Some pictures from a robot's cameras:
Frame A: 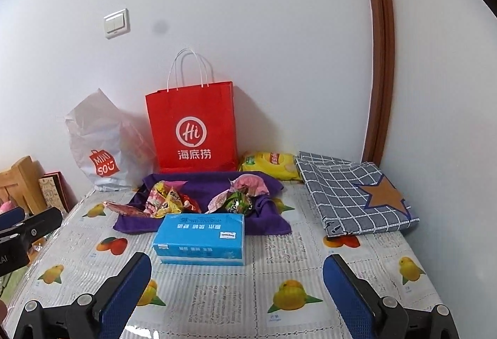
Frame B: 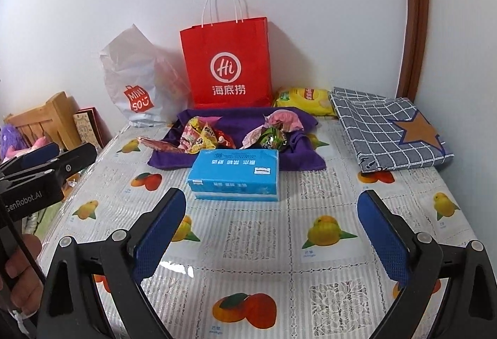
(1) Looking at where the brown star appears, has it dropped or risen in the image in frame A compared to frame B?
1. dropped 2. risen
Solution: 1. dropped
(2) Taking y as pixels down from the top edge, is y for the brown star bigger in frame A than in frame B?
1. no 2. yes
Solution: 2. yes
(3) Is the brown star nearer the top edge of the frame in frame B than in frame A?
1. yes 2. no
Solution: 1. yes
